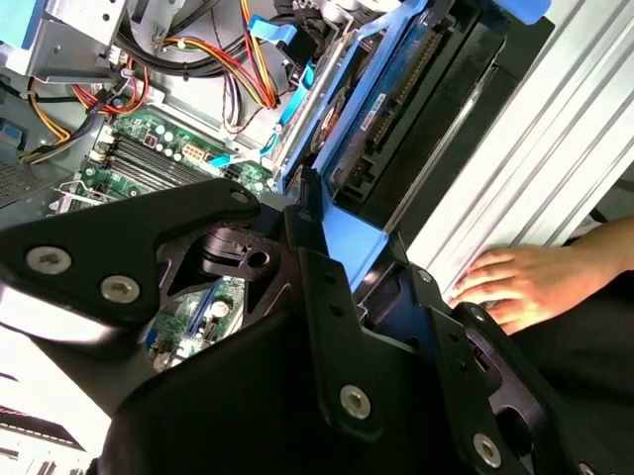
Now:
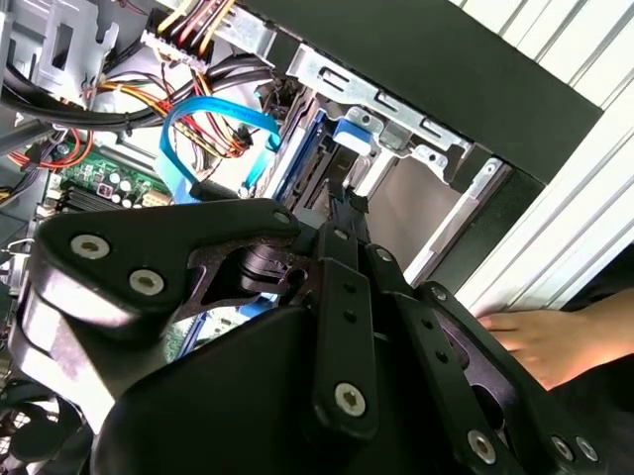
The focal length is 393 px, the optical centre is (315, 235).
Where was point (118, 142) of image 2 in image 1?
[164, 101]
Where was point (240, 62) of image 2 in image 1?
[282, 21]
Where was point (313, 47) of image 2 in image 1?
out of view
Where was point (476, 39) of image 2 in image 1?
out of view
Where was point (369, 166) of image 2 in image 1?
hidden
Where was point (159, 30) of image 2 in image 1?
out of view
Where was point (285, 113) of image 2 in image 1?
hidden
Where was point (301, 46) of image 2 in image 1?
out of view
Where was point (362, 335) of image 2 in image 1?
on the gripper
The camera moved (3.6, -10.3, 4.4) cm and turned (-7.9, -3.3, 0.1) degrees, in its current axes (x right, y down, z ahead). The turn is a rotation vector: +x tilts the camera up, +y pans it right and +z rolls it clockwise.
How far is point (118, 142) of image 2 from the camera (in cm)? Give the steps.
Match in image 1: (164, 101)
Lens distortion: small
Corrected for the turn = (164, 101) rotated by (7.9, 3.3, -0.1) degrees = (181, 41)
Shift in y = 41 - 142 = -101 px
Pixels from centre = 41 - 235 = -194 px
Depth = (focal length * move down - pixels from centre * move ahead) / shift = (393 * (-10.3) - (-194) * 4.4) / (-101) = (-4047.9 - (-853.6)) / (-101) = -3194.3 / (-101) = 31.6 cm
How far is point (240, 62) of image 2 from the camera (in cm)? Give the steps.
Match in image 1: (282, 21)
Lens distortion: small
Corrected for the turn = (282, 21) rotated by (7.9, 3.3, -0.1) degrees = (302, -55)
Shift in y = -55 - 62 = -117 px
Pixels from centre = -55 - 235 = -290 px
Depth = (focal length * move down - pixels from centre * move ahead) / shift = (393 * (-10.3) - (-290) * 4.4) / (-117) = (-4047.9 - (-1276)) / (-117) = -2771.9 / (-117) = 23.7 cm
